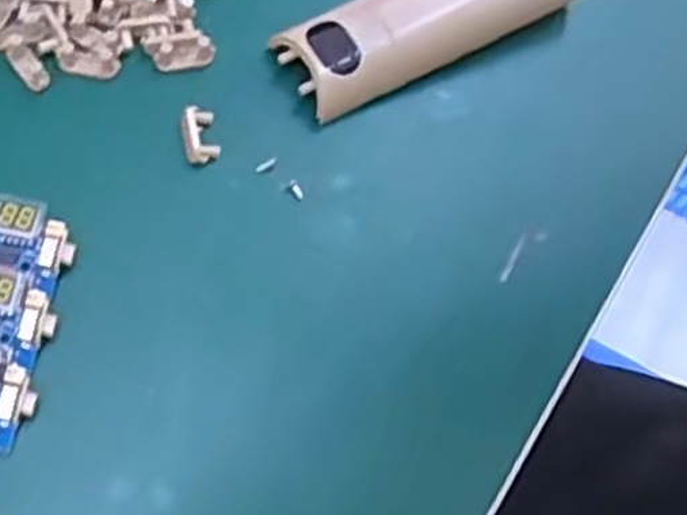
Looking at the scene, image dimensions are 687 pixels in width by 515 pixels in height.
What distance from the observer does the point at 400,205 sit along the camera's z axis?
0.304 metres

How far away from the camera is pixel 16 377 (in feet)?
0.748

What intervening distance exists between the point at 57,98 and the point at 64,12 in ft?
0.096

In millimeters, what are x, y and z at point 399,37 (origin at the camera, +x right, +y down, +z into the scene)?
(17, -70, 286)

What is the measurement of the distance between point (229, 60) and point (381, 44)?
0.160 feet

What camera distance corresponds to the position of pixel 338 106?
283 millimetres

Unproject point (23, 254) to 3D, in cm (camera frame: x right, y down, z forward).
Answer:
(-9.1, -0.1, 24.6)

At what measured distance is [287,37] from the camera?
28.5cm

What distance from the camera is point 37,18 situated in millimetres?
275

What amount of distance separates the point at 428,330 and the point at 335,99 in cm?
8.6

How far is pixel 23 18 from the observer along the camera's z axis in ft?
0.904

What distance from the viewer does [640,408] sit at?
0.439m

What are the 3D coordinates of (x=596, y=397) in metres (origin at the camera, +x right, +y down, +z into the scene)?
(0.117, 0.065, 0.442)

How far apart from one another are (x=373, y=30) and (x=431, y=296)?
0.301 feet

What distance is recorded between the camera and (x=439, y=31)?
290mm

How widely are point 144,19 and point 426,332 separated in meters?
0.141

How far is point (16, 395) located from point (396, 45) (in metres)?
0.156

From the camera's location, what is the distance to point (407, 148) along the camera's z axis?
30.0cm
